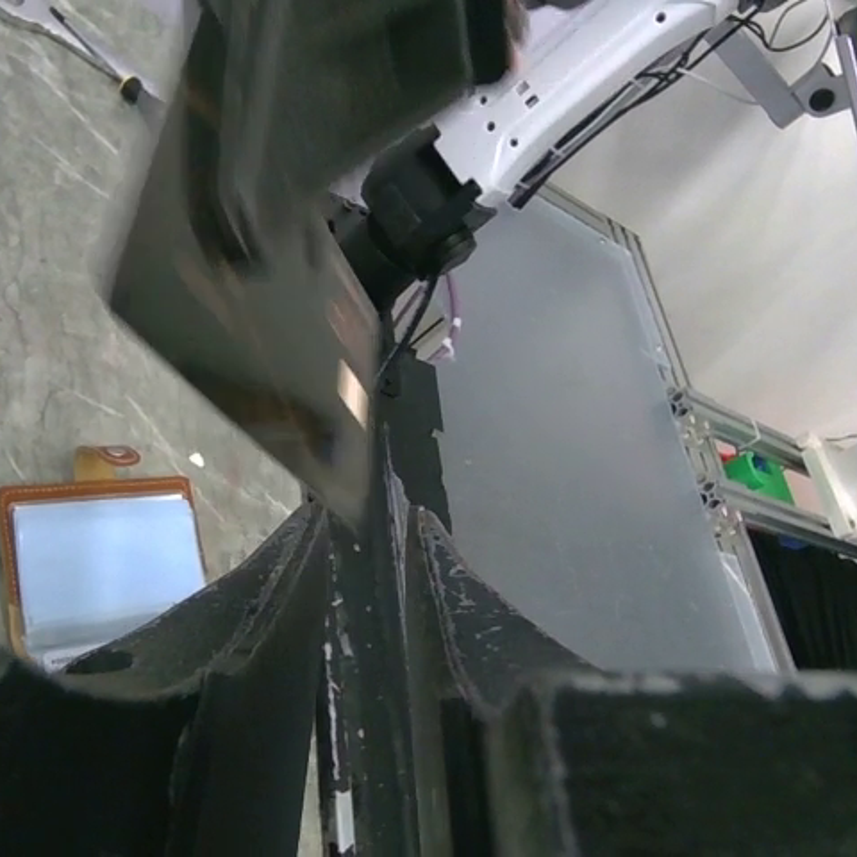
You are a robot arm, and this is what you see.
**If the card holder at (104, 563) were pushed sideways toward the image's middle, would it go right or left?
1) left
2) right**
2

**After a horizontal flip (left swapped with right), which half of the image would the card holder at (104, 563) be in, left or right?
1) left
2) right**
2

